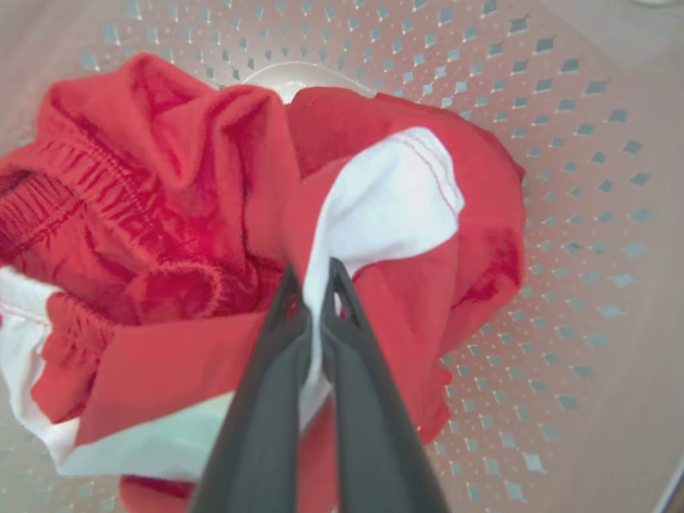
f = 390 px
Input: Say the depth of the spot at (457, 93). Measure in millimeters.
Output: 201 millimeters
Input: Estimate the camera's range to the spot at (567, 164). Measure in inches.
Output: 6.9 inches
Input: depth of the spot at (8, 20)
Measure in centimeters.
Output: 10.4 centimeters
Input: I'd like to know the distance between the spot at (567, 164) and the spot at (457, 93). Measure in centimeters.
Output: 6.6 centimeters
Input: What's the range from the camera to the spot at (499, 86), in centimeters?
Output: 18.0 centimeters
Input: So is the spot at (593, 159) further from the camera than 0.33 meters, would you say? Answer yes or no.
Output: no
